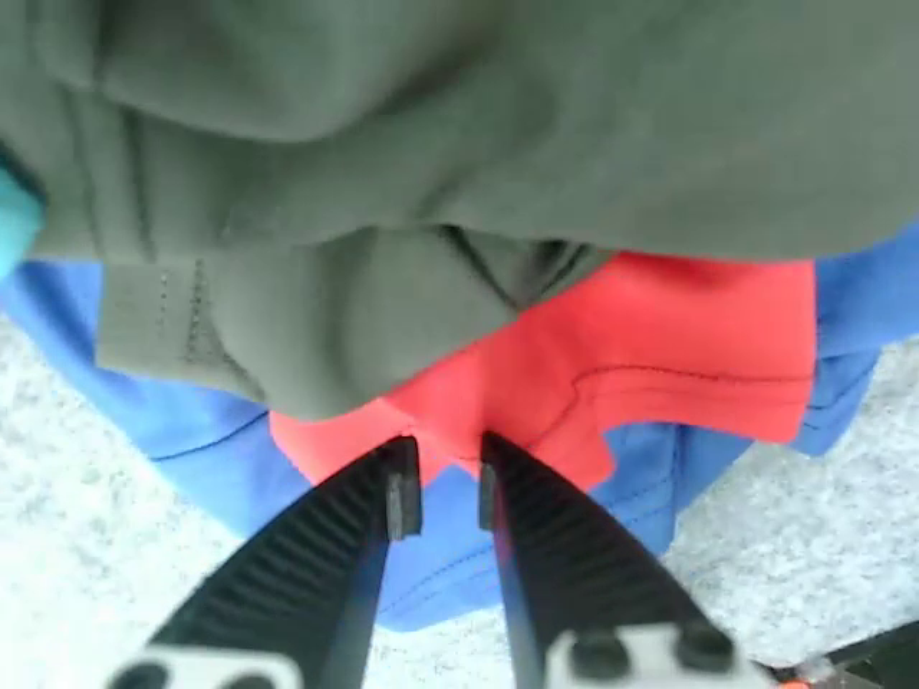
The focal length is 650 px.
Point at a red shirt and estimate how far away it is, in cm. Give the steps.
Position in the image: (645, 373)
Edges: (282, 450), (815, 321)
Size in the image = √((815 - 282)² + (450 - 321)²) = 548 px
True size ≈ 12.3 cm
Distance = focal length · true size / size in the image = 650 · 12.3 / 548 = 14.6 cm
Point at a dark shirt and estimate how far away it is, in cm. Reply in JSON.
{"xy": [432, 172], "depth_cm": 8.6}
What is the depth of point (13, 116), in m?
0.076
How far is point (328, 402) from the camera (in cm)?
12.9
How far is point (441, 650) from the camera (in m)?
0.230
